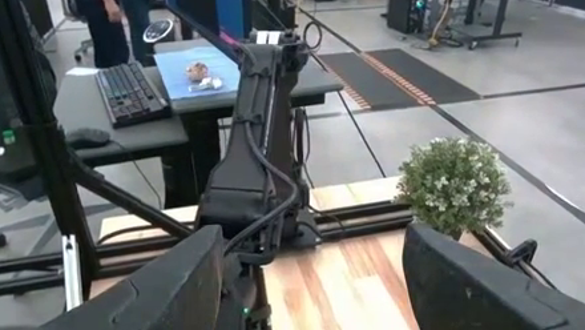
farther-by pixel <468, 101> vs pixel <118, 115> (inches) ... 93.8
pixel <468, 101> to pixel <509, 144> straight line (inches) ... 28.2
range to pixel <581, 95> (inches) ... 142.7
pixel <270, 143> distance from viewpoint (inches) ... 18.1
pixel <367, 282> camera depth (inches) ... 29.9
